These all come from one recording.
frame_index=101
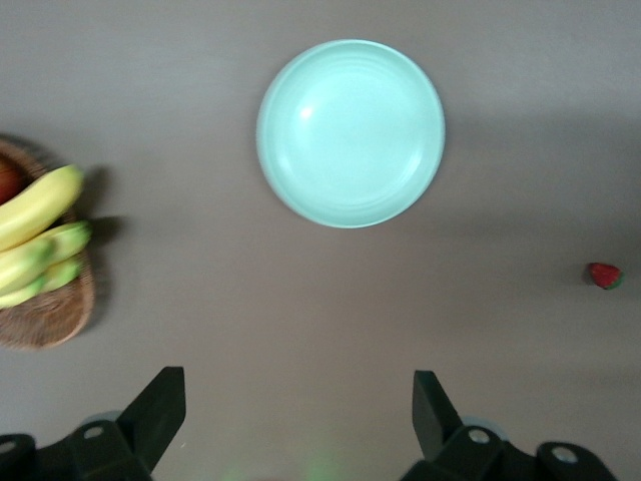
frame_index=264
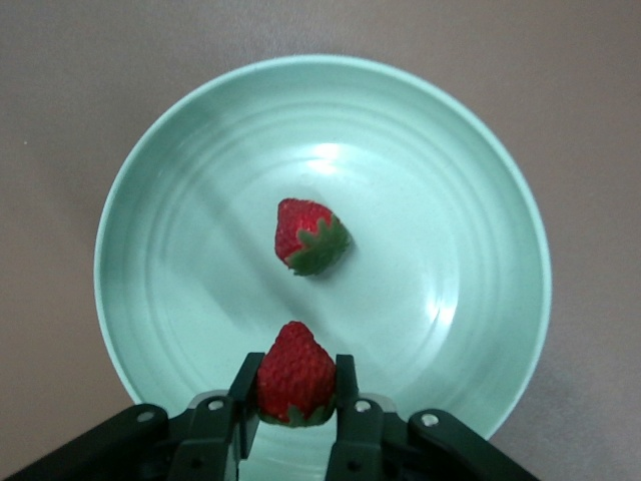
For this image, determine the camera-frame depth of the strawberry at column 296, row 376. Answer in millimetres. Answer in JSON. {"result_mm": 135}
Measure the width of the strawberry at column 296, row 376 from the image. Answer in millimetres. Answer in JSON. {"result_mm": 28}
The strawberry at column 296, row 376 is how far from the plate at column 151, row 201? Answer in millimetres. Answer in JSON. {"result_mm": 105}
